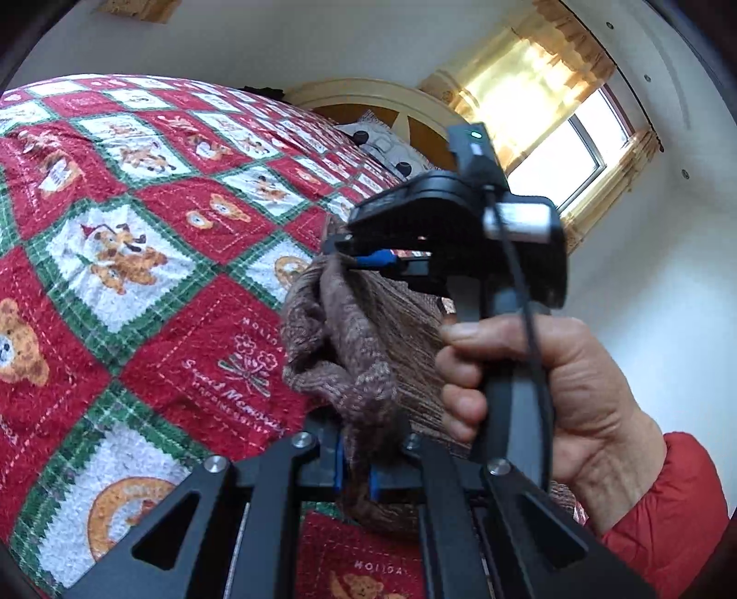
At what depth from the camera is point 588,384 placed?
0.282 feet

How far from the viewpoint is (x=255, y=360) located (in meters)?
0.132

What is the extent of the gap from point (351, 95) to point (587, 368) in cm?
181.2

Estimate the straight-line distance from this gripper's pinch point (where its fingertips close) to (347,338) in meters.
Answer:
0.038

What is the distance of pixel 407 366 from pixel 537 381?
12.1cm

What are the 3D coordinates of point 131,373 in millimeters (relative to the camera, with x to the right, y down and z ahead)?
(-88, 23, 80)

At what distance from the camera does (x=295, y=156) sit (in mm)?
395

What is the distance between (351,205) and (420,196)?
28.4cm

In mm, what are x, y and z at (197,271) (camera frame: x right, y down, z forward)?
(-91, -23, 138)

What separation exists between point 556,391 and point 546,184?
6.883ft

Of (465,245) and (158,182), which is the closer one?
(465,245)

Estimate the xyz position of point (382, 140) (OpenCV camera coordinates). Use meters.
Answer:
(0.113, -0.870, 1.225)

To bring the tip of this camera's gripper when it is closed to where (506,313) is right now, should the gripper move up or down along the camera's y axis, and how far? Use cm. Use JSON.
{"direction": "up", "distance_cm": 3.5}

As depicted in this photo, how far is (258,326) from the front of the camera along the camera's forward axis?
0.147 meters

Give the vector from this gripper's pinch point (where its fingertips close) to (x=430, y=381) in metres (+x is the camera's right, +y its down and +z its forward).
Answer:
(0.057, 0.020, 0.085)

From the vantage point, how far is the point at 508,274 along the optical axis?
124mm

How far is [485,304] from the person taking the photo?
5.10 inches

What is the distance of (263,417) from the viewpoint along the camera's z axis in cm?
11.4

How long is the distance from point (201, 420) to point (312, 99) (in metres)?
1.852

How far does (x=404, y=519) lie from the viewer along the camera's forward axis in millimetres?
111

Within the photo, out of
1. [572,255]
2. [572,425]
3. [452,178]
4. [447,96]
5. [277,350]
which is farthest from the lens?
[572,255]

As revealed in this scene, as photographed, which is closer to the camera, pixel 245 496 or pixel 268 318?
pixel 245 496

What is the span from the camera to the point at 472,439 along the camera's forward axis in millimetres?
111

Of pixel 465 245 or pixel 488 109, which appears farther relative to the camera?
pixel 488 109

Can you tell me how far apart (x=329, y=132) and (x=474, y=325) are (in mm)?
1050

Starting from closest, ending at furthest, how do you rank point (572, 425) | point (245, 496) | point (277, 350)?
point (245, 496) → point (572, 425) → point (277, 350)

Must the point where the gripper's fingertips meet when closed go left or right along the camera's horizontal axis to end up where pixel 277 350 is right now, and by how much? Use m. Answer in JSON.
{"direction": "left", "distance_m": 0.044}
